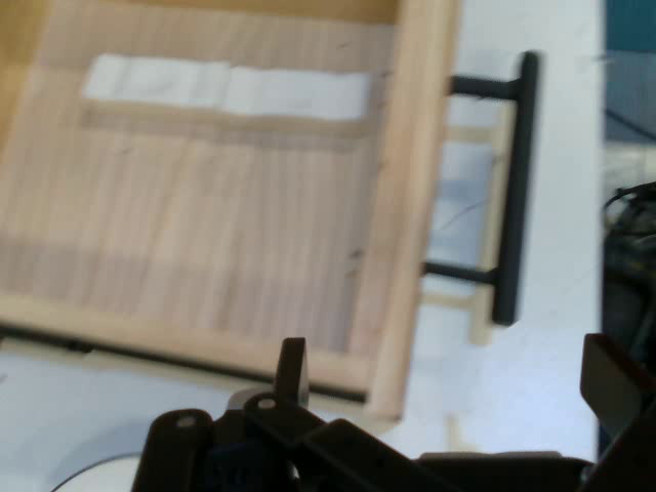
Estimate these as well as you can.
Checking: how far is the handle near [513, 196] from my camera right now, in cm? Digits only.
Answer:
36.7
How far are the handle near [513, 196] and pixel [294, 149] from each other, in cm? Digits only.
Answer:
16.1
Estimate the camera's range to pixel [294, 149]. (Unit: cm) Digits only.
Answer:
44.8
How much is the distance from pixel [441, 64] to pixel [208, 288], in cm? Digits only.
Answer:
21.1
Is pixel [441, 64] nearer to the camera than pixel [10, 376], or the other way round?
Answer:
pixel [441, 64]
